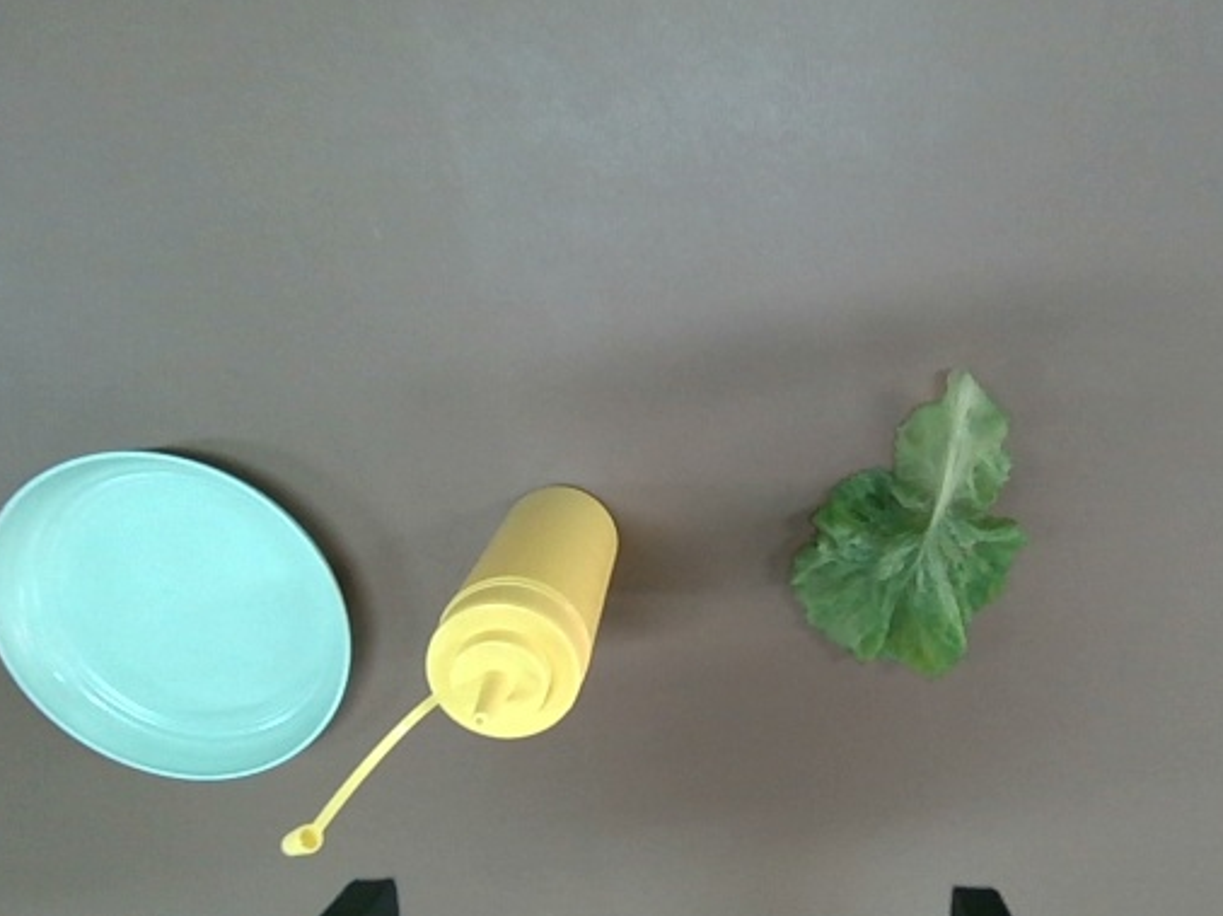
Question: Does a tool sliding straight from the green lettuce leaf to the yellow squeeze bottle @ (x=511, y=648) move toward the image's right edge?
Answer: no

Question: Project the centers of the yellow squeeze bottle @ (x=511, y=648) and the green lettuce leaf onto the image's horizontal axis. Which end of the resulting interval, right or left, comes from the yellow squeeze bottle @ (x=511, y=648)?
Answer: left

